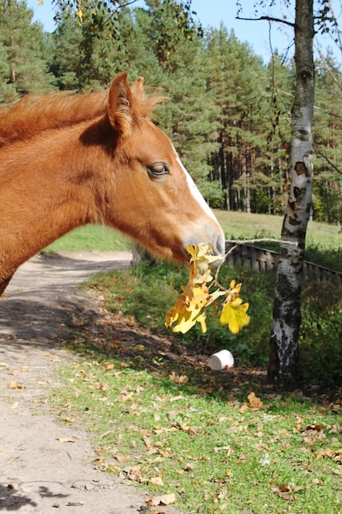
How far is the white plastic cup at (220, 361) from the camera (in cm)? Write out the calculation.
Endpoints: (208, 360), (234, 360)
True size ~ 31.8 cm
Apparent size = 234 - 208 = 26 px
Focal length ~ 530 px
Depth = focal length * true size / apparent size = 530 * 31.8 / 26 = 648.2 cm
